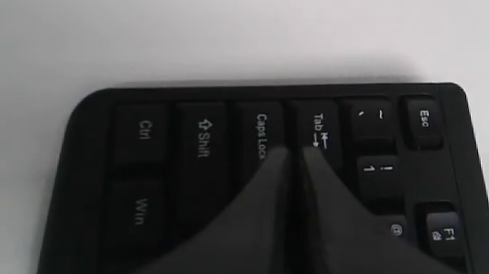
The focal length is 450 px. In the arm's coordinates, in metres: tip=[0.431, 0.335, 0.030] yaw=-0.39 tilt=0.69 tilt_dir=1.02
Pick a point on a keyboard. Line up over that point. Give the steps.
Keyboard: at (154, 161)
Going straight down, the gripper lands at: (274, 208)
Gap right in the picture ≈ -0.040 m
Gap up in the picture ≈ 0.013 m
Picture right, in the arm's axes = (cos(yaw), sin(yaw)) = (cos(-0.39), sin(-0.39)) = (0.925, -0.380)
Picture up, in the arm's axes = (-sin(yaw), cos(yaw)) = (0.380, 0.925)
Move = gap right · picture right + gap up · picture up = -0.040 · (0.925, -0.380) + 0.013 · (0.380, 0.925) = (-0.032, 0.027) m
Target = tip + move = (0.431, 0.335) + (-0.032, 0.027) = (0.399, 0.362) m
Length of the move = √((-0.032)² + 0.027²) = 0.042 m
Lined up already (within 0.02 m)? 0.042 ≥ 0.02, so no
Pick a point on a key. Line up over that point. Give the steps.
Key: at (140, 122)
Going straight down, the gripper lands at: (274, 208)
Gap right in the picture ≈ -0.046 m
Gap up in the picture ≈ 0.025 m
Picture right, in the arm's axes = (cos(yaw), sin(yaw)) = (cos(-0.39), sin(-0.39)) = (0.925, -0.380)
Picture up, in the arm's axes = (-sin(yaw), cos(yaw)) = (0.380, 0.925)
Move = gap right · picture right + gap up · picture up = -0.046 · (0.925, -0.380) + 0.025 · (0.380, 0.925) = (-0.033, 0.041) m
Target = tip + move = (0.431, 0.335) + (-0.033, 0.041) = (0.398, 0.376) m
Length of the move = √((-0.033)² + 0.041²) = 0.053 m
Lined up already (within 0.02 m)? 0.053 ≥ 0.02, so no
